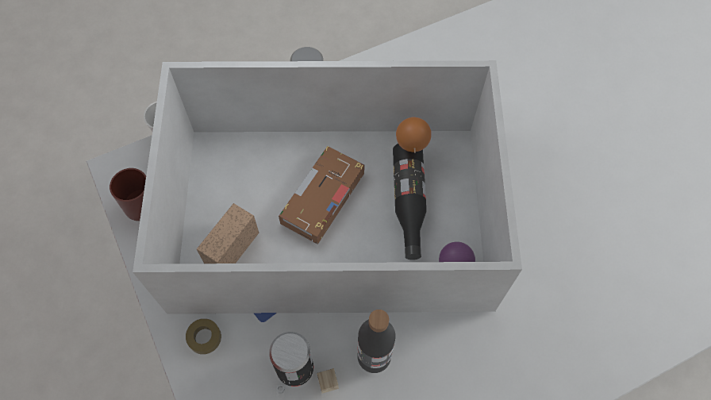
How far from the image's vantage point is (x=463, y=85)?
4.194ft

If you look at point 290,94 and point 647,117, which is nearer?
point 290,94

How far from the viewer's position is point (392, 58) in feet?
4.945

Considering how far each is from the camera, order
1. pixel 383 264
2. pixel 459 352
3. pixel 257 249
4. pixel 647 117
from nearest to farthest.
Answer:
pixel 383 264, pixel 459 352, pixel 257 249, pixel 647 117

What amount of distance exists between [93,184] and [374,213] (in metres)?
1.164

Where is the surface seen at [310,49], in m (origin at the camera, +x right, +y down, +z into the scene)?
(-0.089, -0.300, 1.364)

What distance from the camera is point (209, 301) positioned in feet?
3.882

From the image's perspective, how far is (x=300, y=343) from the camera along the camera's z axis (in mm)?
1103

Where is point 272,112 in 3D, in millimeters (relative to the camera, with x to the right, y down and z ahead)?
(-164, -173, 1353)

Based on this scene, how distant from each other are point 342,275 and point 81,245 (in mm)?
1249

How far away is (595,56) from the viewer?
4.963 ft

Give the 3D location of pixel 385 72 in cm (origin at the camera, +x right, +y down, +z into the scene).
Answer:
(5.4, -23.1, 124.1)

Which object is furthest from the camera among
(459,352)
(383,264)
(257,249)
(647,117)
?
(647,117)

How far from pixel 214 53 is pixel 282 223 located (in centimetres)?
122.5

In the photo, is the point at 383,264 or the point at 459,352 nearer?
the point at 383,264

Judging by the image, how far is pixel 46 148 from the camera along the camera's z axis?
2184mm

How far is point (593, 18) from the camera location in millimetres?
1560

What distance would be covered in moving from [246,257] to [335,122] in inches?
12.88

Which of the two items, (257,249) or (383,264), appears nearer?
(383,264)

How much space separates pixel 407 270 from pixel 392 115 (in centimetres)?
41.8

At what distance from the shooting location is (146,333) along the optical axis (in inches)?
75.62

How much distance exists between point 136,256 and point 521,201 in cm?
73.6

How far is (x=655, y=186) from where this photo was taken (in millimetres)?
1370
